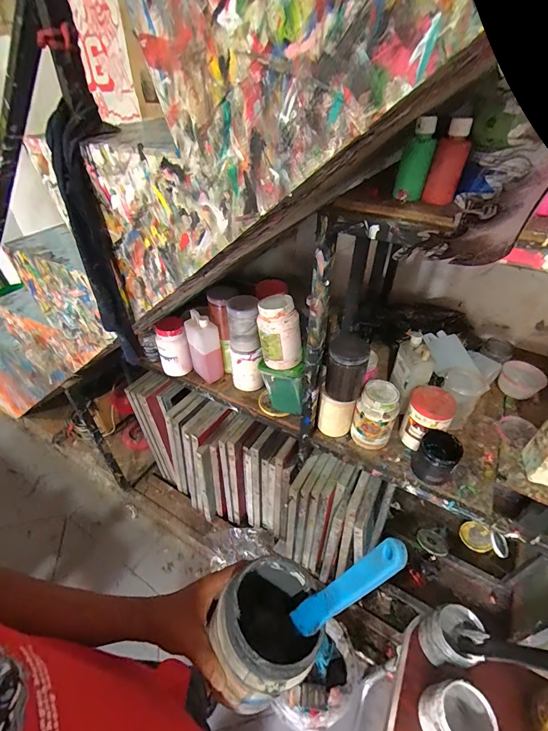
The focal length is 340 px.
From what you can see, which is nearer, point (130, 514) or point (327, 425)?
point (327, 425)

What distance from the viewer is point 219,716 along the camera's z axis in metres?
1.026

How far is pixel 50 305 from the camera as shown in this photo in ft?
2.592

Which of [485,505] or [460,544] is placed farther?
[460,544]

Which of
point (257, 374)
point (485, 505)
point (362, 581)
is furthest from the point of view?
point (257, 374)

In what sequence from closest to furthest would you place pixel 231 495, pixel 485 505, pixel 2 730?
pixel 2 730, pixel 485 505, pixel 231 495

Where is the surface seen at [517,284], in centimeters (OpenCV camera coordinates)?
(73.5, -24.4, 102.2)

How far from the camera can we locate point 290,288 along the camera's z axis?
1.481m

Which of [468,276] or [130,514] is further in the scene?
[130,514]

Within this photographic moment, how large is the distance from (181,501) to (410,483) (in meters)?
0.966

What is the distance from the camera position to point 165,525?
1.401 meters

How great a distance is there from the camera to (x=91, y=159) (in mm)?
459

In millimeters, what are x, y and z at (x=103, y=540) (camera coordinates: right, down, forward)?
(-737, 755, 1460)

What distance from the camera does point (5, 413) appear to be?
6.028ft

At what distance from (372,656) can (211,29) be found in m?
1.470

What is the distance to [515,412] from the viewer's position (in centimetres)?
95.5

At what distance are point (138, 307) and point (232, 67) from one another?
15.84 inches

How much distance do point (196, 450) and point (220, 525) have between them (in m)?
0.463

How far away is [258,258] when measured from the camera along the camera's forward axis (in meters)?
1.344

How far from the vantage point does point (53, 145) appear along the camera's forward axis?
46.1cm

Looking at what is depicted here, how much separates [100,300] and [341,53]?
0.483 meters

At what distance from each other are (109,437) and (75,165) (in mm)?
1445

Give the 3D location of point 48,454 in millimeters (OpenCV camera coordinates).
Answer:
(-1121, 440, 1683)
